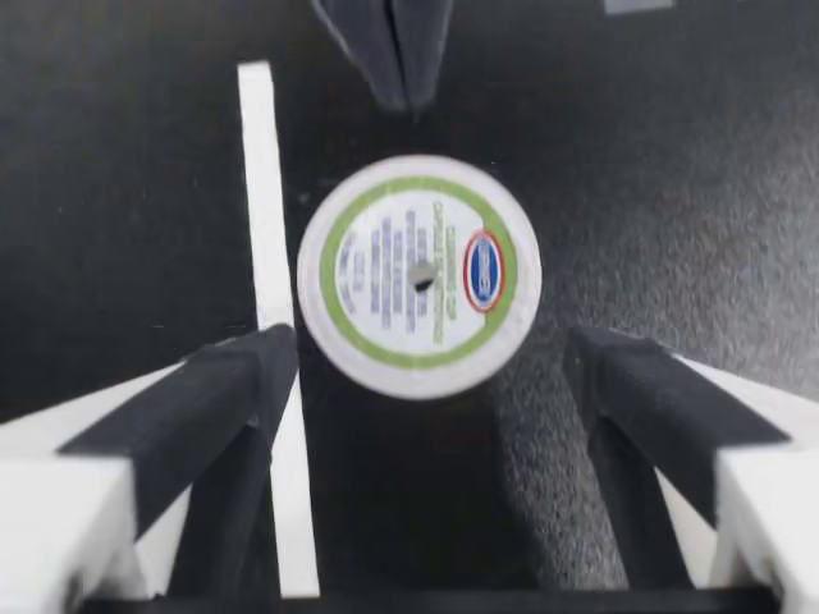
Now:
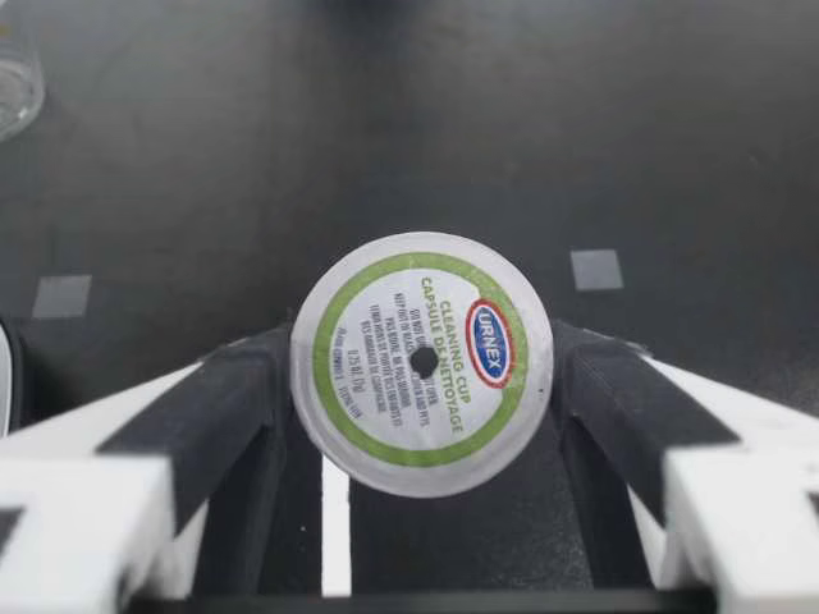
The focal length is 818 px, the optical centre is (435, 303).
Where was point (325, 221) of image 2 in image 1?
out of view
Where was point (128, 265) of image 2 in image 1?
out of view
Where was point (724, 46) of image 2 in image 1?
out of view
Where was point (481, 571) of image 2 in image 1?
[494, 434]
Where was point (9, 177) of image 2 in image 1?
out of view
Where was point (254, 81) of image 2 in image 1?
out of view
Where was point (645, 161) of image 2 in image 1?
out of view
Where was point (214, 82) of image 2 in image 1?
out of view
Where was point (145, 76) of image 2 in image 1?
out of view
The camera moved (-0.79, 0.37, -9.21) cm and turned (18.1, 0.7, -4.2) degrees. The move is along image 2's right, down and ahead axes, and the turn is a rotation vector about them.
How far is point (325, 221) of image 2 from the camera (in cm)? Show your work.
In image 1: out of view, so can't triangulate
Depth by eye ≈ 33.9 cm
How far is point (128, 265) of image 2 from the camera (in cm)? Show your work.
In image 1: out of view, so can't triangulate
Depth by eye ≈ 32.9 cm
